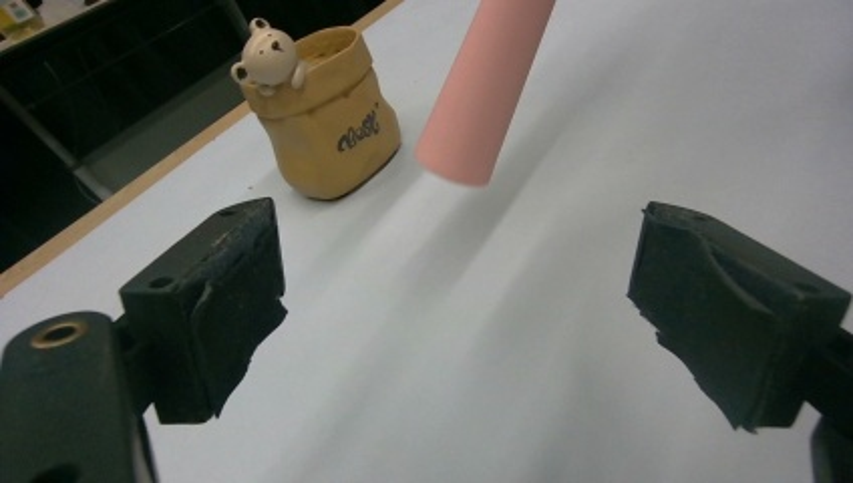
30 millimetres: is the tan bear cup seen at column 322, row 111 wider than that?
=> yes
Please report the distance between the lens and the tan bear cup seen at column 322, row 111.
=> roughly 242 millimetres
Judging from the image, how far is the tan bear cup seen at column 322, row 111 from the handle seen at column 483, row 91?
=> roughly 117 millimetres
